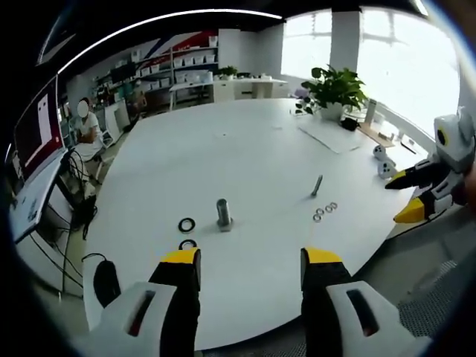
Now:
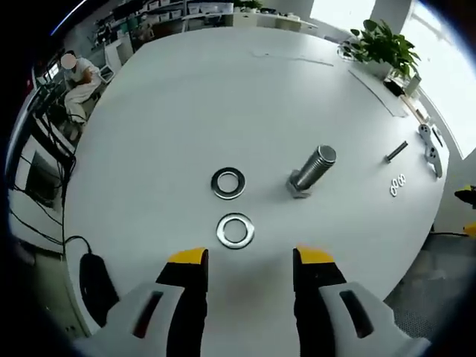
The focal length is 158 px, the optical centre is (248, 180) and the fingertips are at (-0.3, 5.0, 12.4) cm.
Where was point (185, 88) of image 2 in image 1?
[167, 170]
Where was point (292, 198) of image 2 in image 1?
[220, 232]
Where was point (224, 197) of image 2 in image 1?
[184, 232]
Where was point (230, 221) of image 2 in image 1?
[186, 244]
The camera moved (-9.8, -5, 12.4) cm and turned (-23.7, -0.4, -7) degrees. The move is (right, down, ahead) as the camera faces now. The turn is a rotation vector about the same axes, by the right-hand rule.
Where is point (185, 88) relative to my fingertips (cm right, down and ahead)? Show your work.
In image 1: (167, 170)
Lens distortion: noticeable, but triangulation still works here
Without the rotation = (167, 170) rotated by (23.7, 0.4, 7) degrees = (164, 87)
Disparity in x = 164 - 185 = -21 px
Pixels from centre = 164 - 248 = -84 px
Depth = (focal length · move right - pixels from centre · move ahead) / disparity = (158 · (-9.8) - (-84) · 12.4) / (-21) = (-1548.4 - (-1041.6)) / (-21) = -506.8 / (-21) = 24.1 cm
Right of the camera ≈ -11.7 cm
Down from the camera ≈ -17.2 cm
From the fingertips = (right, down, depth) - fingertips = (-11.7, -17.2, 24.1) - (-0.3, 5.0, 12.4) = (-11.4, -22.2, 11.7) cm
Is that point where the fingertips would close? no
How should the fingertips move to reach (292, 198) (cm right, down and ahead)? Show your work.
In image 1: (220, 232)
Lens distortion: small
Without the rotation = (220, 232) rotated by (23.7, 0.4, 7) degrees = (220, 161)
Disparity in x = 220 - 292 = -72 px
Pixels from centre = 220 - 248 = -28 px
Depth = (focal length · move right - pixels from centre · move ahead) / disparity = (158 · (-9.8) - (-28) · 12.4) / (-72) = (-1548.4 - (-347.2)) / (-72) = -1201.2 / (-72) = 16.7 cm
Right of the camera ≈ 4.8 cm
Down from the camera ≈ 2.0 cm
From the fingertips = (right, down, depth) - fingertips = (4.8, 2.0, 16.7) - (-0.3, 5.0, 12.4) = (5.1, -3.0, 4.3) cm
Is that point where the fingertips would close? no
